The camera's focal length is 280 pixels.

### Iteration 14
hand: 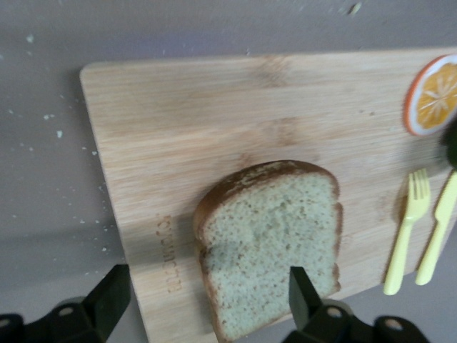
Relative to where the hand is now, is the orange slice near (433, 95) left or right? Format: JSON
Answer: {"value": "right"}
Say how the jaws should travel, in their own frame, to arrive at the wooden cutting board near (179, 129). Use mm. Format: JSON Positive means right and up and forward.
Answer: {"right_mm": -17, "up_mm": 84, "forward_mm": -5}
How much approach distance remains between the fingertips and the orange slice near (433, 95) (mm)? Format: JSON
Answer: {"value_mm": 45}

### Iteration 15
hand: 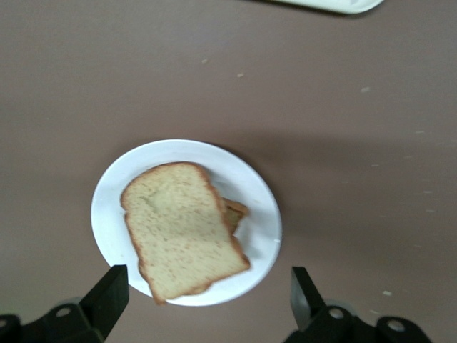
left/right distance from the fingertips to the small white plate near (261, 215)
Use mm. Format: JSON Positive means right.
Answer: {"right_mm": 48}
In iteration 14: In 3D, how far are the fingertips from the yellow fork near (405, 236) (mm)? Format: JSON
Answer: {"value_mm": 206}
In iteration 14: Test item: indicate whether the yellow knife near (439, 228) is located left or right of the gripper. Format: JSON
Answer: {"value": "right"}
